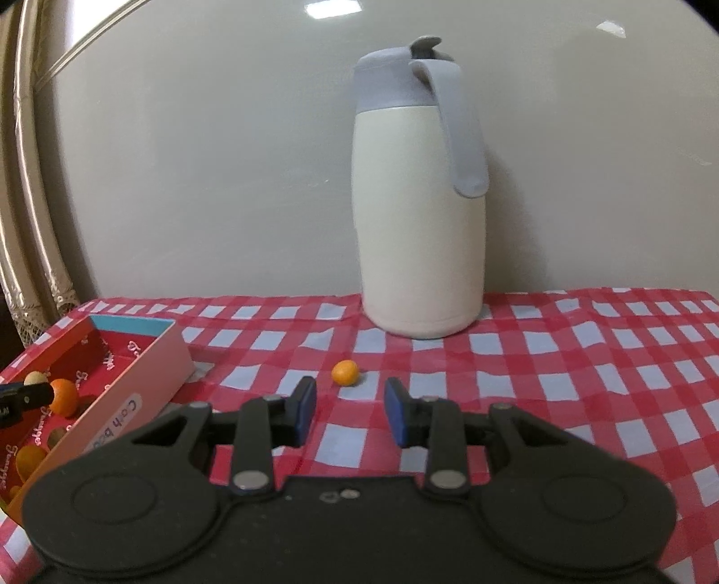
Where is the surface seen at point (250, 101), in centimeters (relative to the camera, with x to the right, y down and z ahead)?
(-13.3, -27.2, 37.4)

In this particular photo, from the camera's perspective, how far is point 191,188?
44.9cm

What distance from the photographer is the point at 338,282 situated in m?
0.47

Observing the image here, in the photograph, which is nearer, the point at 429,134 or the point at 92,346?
the point at 429,134

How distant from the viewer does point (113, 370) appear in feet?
1.02

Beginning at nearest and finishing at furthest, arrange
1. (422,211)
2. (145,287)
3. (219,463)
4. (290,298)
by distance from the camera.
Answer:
(219,463), (422,211), (290,298), (145,287)

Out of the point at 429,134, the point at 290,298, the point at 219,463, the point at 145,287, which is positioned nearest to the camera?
the point at 219,463

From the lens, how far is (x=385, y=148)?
0.814 feet

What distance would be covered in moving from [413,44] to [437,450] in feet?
0.90

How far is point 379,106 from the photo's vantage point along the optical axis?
239 mm

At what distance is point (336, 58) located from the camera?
1.082 feet

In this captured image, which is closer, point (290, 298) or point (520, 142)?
point (520, 142)

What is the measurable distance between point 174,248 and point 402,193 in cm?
42.0

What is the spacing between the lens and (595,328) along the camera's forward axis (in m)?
0.27

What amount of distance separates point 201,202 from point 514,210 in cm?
44.1

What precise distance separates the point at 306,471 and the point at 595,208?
1.459 ft

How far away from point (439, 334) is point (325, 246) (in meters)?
0.21

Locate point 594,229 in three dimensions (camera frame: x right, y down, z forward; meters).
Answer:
(0.326, -0.101, 0.351)

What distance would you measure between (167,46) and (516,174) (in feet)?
1.78

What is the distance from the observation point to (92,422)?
175 millimetres

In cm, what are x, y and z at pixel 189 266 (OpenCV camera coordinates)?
(-26.9, -6.4, 51.4)

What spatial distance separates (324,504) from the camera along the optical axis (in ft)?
0.17

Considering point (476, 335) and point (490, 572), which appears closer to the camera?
point (490, 572)
